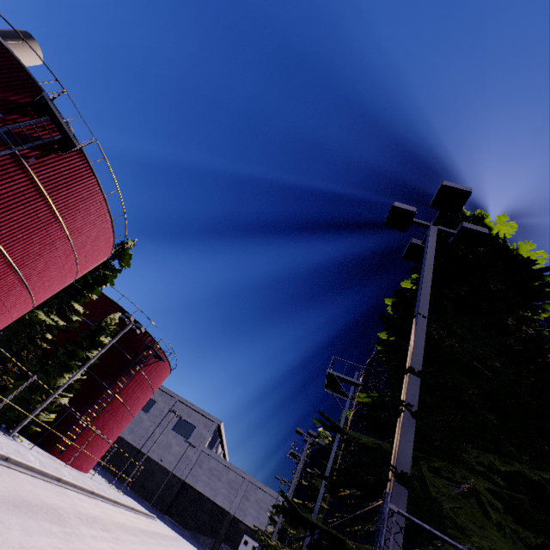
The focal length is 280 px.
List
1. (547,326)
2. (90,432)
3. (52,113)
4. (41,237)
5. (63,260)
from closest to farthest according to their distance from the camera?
(547,326)
(52,113)
(41,237)
(63,260)
(90,432)

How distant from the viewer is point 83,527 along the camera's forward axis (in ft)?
37.9

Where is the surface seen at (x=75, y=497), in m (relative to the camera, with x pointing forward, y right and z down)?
(15.56, -11.31, 12.57)

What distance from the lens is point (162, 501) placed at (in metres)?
45.4

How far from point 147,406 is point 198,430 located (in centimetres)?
1183

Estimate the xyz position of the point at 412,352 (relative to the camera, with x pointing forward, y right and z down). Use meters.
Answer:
(4.59, 2.29, 1.30)

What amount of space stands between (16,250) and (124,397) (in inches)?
775

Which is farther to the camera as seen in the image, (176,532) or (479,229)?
(176,532)

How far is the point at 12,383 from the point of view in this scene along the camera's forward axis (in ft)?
66.3

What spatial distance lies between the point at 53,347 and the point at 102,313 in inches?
189

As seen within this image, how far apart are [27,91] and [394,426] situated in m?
20.8

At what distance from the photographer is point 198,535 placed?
4328 centimetres

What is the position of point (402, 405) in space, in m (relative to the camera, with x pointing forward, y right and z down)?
(3.87, 1.80, 1.83)

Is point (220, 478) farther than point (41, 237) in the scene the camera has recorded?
Yes

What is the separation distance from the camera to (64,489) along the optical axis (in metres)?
15.6

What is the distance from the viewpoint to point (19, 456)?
51.4 feet

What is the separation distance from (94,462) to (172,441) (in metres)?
26.3

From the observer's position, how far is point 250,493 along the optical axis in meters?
47.1

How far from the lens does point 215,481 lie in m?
47.8

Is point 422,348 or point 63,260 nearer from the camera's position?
point 422,348

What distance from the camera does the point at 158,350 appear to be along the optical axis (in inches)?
1235

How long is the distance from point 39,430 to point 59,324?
922 cm

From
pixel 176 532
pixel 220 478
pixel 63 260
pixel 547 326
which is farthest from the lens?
pixel 220 478
